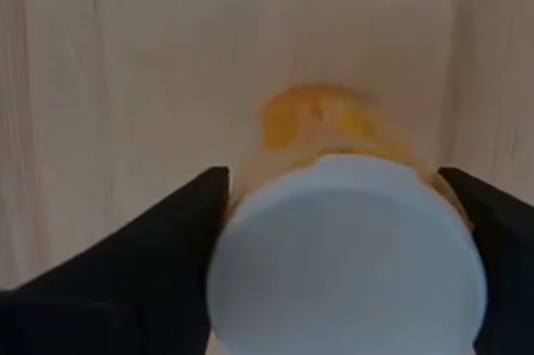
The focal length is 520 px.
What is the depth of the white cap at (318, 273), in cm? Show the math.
Real size ≈ 4.0 cm
Edge pixels: (208, 273), (483, 273)
Size in the image = 483 - 208 = 275 px
Distance from the camera = focal length × real size / size in the image = 520 × 4.0 / 275 = 7.6 cm
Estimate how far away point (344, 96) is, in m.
0.14
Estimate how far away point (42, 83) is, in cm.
14.1
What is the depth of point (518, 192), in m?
0.15
